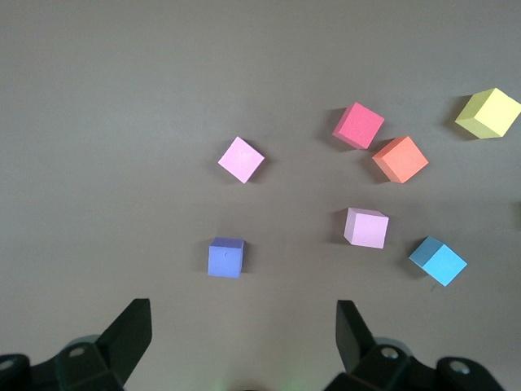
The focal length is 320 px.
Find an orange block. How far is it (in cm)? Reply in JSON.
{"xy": [400, 159], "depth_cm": 56.3}
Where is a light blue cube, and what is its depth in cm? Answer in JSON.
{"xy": [433, 256], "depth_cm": 58.1}
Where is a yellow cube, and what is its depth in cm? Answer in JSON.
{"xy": [491, 110], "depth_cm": 54.4}
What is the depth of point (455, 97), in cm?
60.2
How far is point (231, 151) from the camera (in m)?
0.571
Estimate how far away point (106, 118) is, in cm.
63.0
